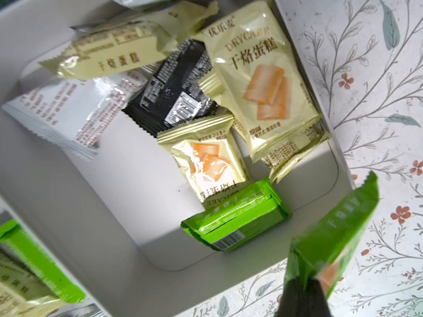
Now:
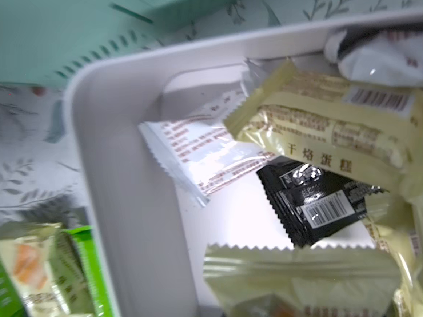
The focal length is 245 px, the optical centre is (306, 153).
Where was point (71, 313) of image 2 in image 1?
[28, 300]
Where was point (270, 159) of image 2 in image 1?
[126, 98]
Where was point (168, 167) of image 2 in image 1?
[45, 134]
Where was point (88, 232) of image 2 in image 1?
[13, 229]
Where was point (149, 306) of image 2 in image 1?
[79, 243]
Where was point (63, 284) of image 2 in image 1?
[7, 280]
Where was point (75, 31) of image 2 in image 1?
out of view
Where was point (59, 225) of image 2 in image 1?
out of view
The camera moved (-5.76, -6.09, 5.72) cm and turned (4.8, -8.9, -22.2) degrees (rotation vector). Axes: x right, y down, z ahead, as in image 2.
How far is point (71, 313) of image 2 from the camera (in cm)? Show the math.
In image 1: (28, 300)
Lens distortion: small, but non-square pixels can throw off triangulation
Estimated depth ≈ 16.8 cm
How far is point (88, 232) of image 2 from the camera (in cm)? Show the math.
In image 1: (13, 229)
Lens distortion: small, but non-square pixels can throw off triangulation
Estimated depth ≈ 16.3 cm
